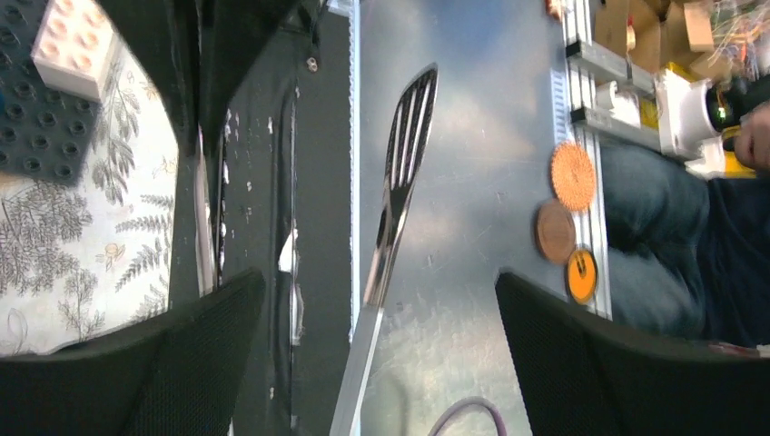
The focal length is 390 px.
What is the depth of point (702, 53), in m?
2.09
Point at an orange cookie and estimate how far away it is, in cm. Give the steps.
Location: (573, 174)
Opposite edges: (570, 141), (576, 211)
Size in the image = sqrt((576 - 570)^2 + (211 - 141)^2) = 70 px
True size: about 10.9 cm
Depth = focal length * true size / size in the image = 390 * 10.9 / 70 = 60.7 cm
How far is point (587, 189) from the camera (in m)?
0.61
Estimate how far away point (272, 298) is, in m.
0.34
